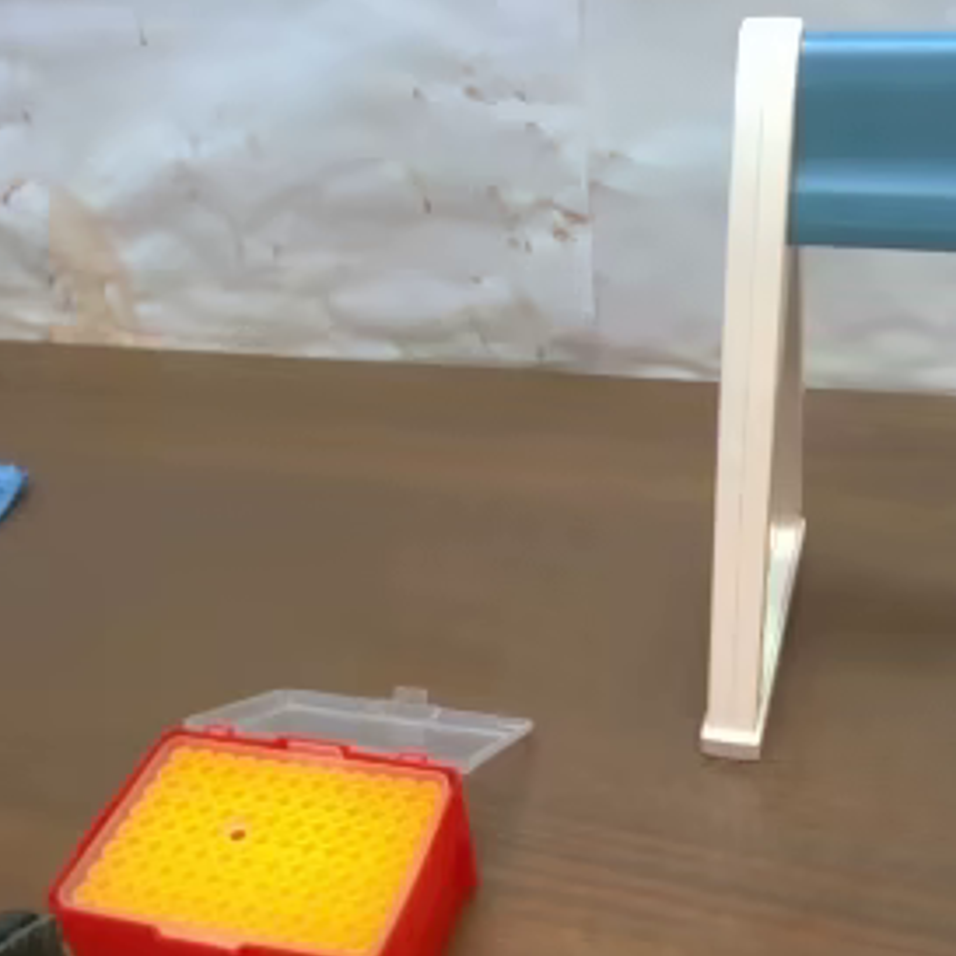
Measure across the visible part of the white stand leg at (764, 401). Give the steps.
Real span ≈ 28.6 cm
Edge pixels: (746, 758), (784, 20)
Span in the image = sqrt((784 - 746)^2 + (758 - 20)^2) = 739 px
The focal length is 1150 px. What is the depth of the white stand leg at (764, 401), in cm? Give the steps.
Distance from the camera = focal length * real span / span in the image = 1150 * 28.6 / 739 = 44.5 cm
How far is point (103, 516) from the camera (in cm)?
68.7
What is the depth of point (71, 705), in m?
0.552
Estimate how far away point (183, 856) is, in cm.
39.8
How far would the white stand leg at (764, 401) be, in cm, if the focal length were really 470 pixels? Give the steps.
Distance from the camera = focal length * real span / span in the image = 470 * 28.6 / 739 = 18.2 cm
